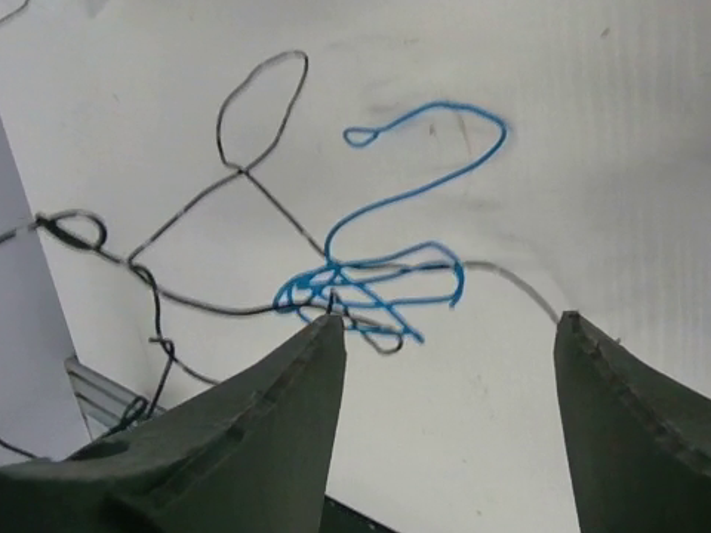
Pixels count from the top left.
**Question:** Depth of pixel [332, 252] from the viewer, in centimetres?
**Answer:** About 34.1 cm

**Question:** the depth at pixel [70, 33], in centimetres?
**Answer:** About 50.1 cm

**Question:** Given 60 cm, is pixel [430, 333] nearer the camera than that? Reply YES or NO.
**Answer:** YES

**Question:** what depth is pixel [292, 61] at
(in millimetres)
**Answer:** About 317 mm

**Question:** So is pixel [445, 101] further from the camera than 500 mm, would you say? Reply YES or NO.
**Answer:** NO

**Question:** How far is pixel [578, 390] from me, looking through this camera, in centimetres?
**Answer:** About 11.8 cm

